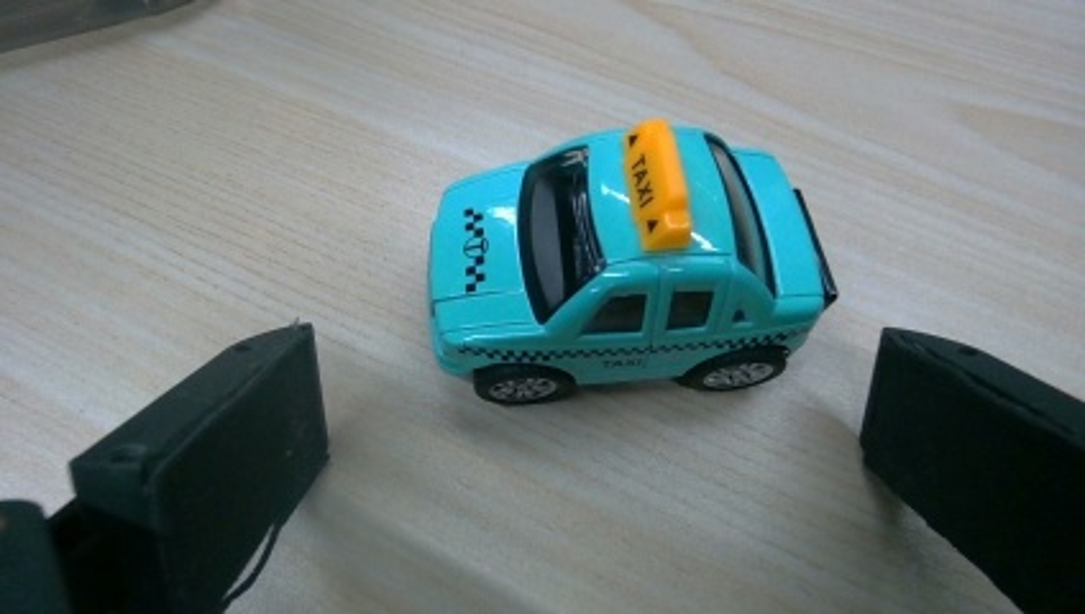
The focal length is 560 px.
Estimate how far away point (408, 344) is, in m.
0.11
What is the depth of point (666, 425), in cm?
9.9
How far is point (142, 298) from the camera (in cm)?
11.1
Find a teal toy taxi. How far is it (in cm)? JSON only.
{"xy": [630, 267], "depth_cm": 7.7}
